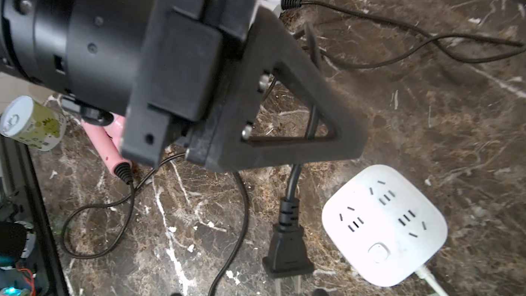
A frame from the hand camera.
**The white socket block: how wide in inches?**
3.9 in

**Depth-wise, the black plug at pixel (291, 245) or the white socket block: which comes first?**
the black plug

